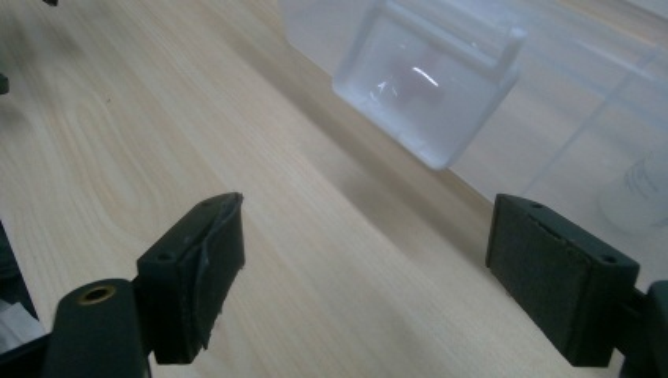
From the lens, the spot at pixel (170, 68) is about 248 millimetres away.
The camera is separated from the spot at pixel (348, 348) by 155 millimetres.
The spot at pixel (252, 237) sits 183 millimetres from the camera.
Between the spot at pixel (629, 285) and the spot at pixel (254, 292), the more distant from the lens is the spot at pixel (254, 292).
